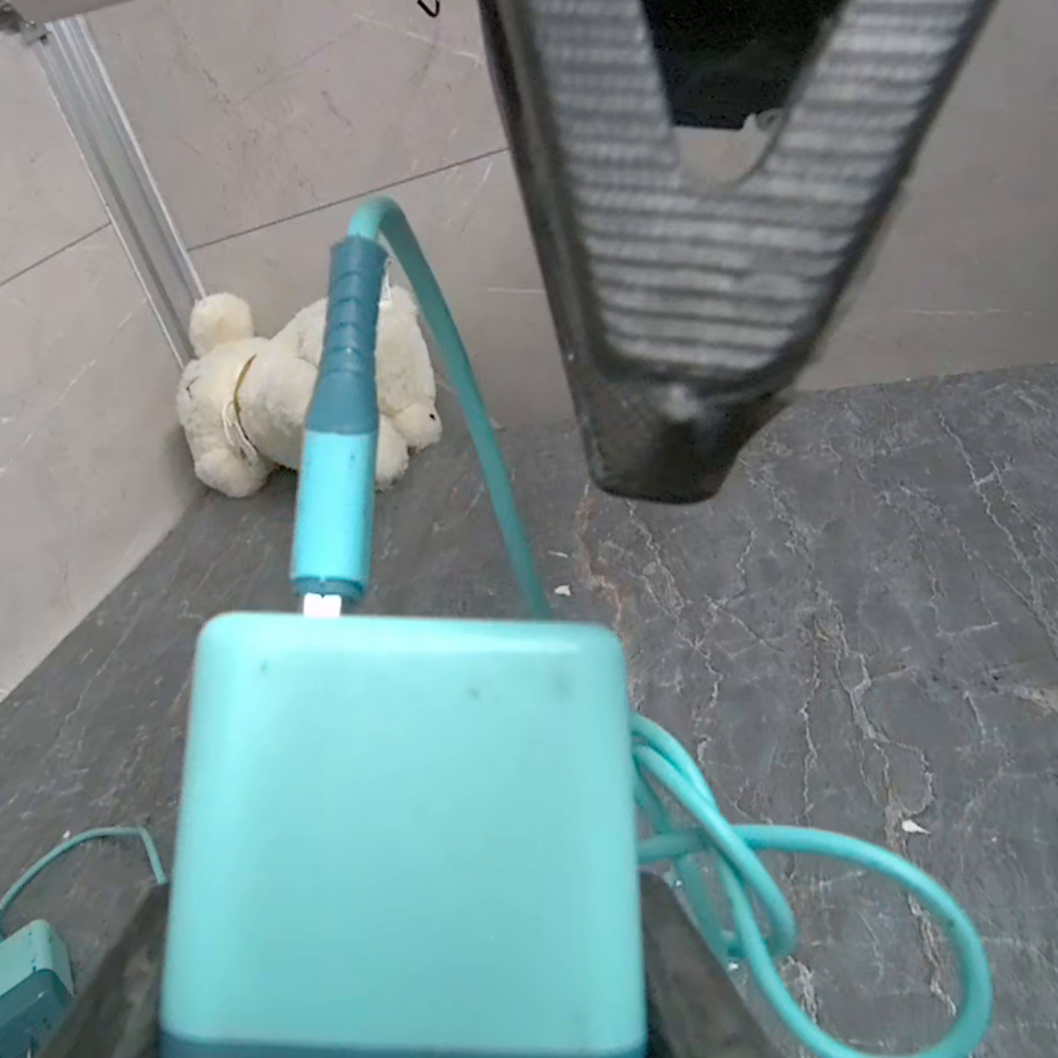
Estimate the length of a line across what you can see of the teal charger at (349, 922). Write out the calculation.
Actual size ≈ 4.0 cm
Edge pixels: (168, 917), (639, 932)
Size in the image = √((639 - 168)² + (932 - 917)²) = 471 px
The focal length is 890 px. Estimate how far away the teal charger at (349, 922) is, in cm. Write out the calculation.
Depth = focal length × actual size / size in the image = 890 × 4.0 / 471 = 7.6 cm
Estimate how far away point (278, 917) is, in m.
0.075
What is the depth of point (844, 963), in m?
0.276
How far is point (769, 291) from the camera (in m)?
0.066
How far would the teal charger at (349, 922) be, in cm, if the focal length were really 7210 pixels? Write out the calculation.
Depth = focal length × actual size / size in the image = 7210 × 4.0 / 471 = 61.2 cm
